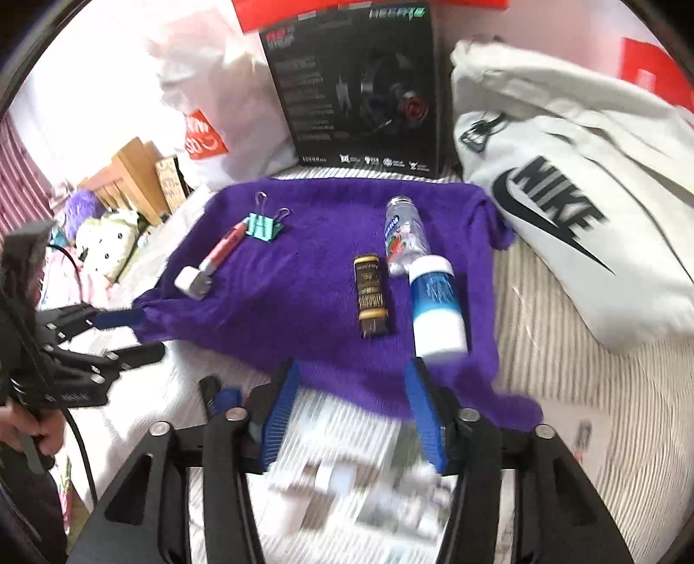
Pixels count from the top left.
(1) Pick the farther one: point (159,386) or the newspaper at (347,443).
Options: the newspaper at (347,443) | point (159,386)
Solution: point (159,386)
